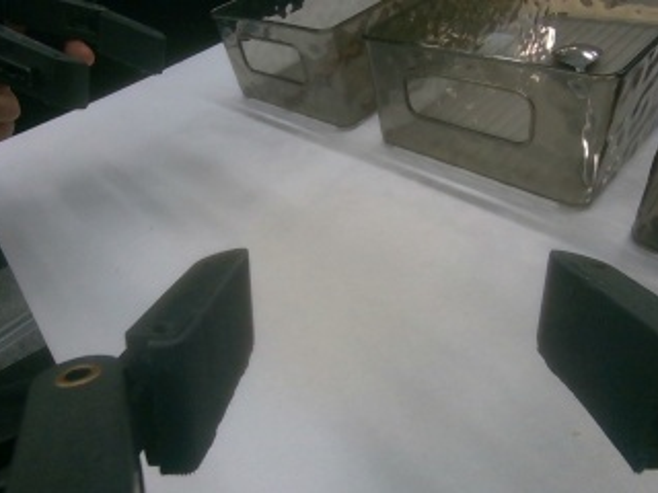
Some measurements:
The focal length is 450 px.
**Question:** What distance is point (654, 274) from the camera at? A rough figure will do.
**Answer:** It's roughly 20 centimetres from the lens.

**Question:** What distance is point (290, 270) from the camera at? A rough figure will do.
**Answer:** It's roughly 25 centimetres from the lens.

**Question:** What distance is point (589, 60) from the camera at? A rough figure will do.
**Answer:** It's roughly 33 centimetres from the lens.

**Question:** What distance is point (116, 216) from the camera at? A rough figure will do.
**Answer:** It's roughly 33 centimetres from the lens.

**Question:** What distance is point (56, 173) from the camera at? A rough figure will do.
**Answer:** It's roughly 39 centimetres from the lens.

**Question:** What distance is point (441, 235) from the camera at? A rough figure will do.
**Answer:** It's roughly 25 centimetres from the lens.

